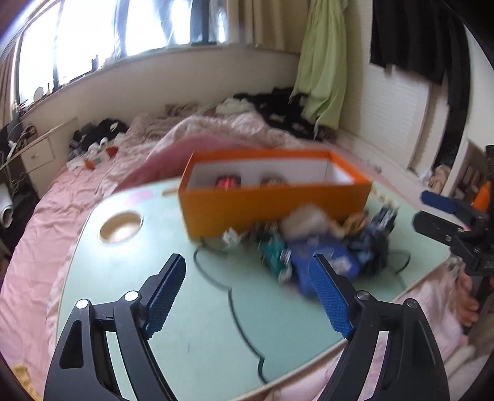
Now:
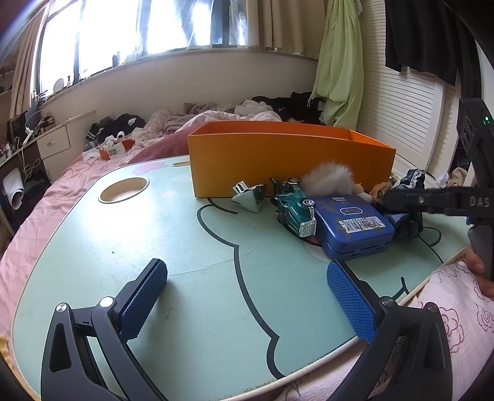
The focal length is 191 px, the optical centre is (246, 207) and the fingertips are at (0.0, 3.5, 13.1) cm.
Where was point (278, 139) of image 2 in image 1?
[259, 192]
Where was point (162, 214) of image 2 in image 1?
[161, 257]
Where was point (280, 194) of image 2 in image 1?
[262, 242]
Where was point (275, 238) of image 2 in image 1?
[261, 279]
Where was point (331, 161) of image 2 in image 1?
[309, 203]
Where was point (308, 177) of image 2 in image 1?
[287, 221]
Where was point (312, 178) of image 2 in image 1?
[291, 222]
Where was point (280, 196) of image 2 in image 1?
[262, 245]
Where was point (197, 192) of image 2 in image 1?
[189, 234]
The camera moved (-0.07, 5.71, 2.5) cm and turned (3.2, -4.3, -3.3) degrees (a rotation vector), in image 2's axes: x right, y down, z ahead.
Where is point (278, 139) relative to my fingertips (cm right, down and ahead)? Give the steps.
Match in image 1: (259, 192)
Lens distortion: small
With the camera's turn undone = (259, 192) rotated by (-3.2, 4.3, 3.3) degrees = (274, 204)
Shift in y = 204 − 139 = 65 px
Pixels from centre = 204 − 207 = -3 px
Depth = (focal length × move down − pixels from centre × move ahead) ÷ shift = (191 × 5.71 − (-3) × 2.5) ÷ 65 = (1090.61 − (-7.5)) ÷ 65 = 1098.11 ÷ 65 = 16.9 cm
Right of the camera ≈ 3.0 cm
Down from the camera ≈ -6.4 cm
Offset = (right, down, depth) − fingertips = (3.0, -6.4, 16.9) − (0.0, 3.5, 13.1) = (3.0, -9.9, 3.8) cm
Between the fingers? no
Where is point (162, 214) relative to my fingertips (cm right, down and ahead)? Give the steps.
Match in image 1: (161, 257)
Lens distortion: too large to triangulate
Depth by eye ≈ 17.2 cm
Right of the camera ≈ -8.1 cm
Down from the camera ≈ 0.7 cm
Offset = (right, down, depth) − fingertips = (-8.1, 0.7, 17.2) − (0.0, 3.5, 13.1) = (-8.1, -2.8, 4.1) cm
Between the fingers? no
